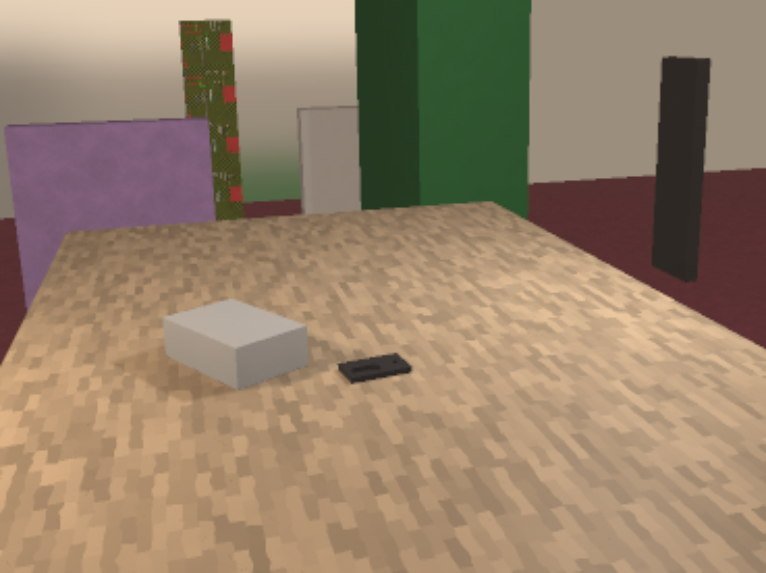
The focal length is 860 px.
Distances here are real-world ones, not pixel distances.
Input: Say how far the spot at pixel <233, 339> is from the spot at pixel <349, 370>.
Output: about 14.4 centimetres
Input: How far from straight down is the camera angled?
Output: about 73°
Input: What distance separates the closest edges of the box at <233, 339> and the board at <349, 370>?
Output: about 4.1 centimetres
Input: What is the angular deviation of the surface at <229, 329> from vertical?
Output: about 90°
